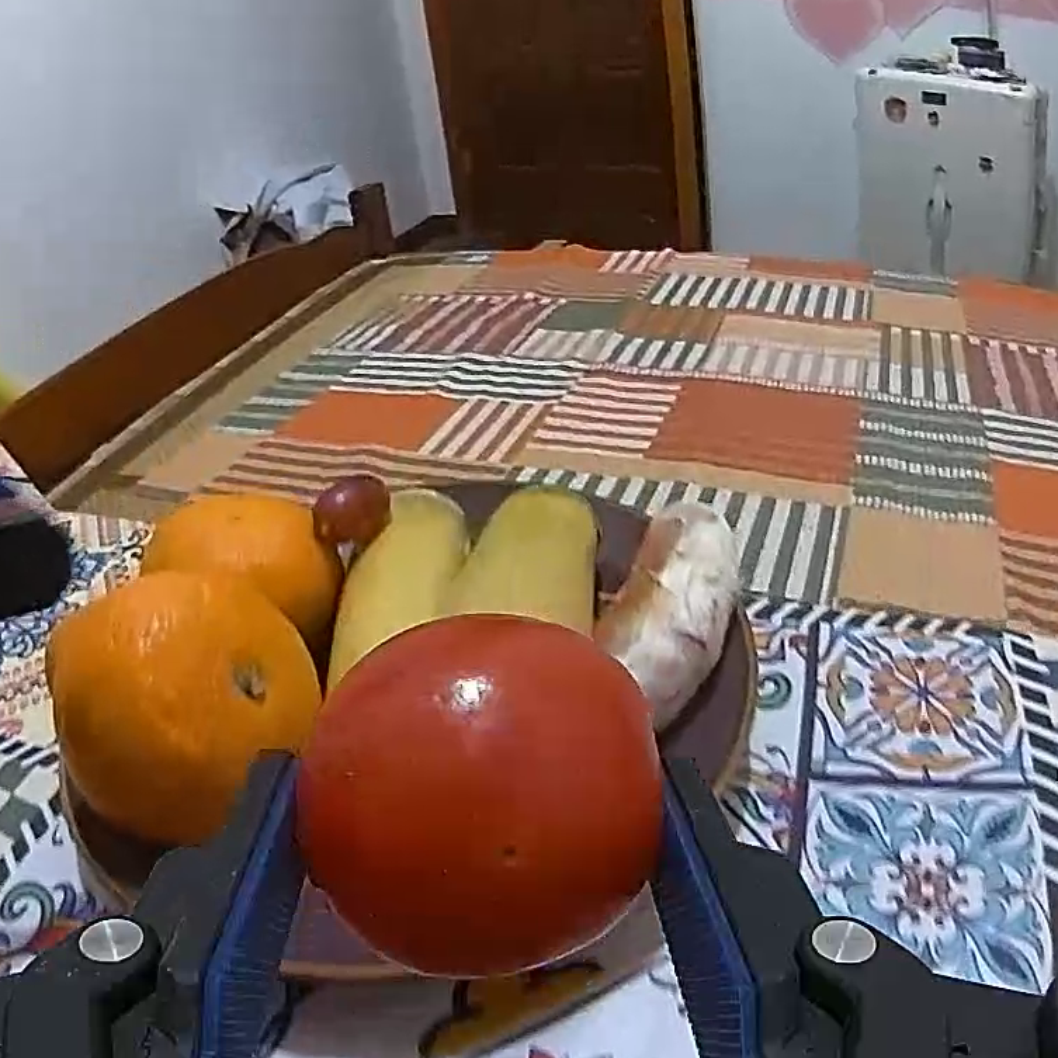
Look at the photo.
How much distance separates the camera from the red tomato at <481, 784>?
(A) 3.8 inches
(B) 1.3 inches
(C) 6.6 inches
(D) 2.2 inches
(A)
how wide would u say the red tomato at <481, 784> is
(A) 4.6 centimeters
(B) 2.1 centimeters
(A)
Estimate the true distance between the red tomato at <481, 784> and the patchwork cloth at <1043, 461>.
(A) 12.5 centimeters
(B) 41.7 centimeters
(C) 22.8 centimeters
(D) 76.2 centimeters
(D)
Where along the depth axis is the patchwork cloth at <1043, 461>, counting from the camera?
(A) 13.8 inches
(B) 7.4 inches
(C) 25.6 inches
(C)
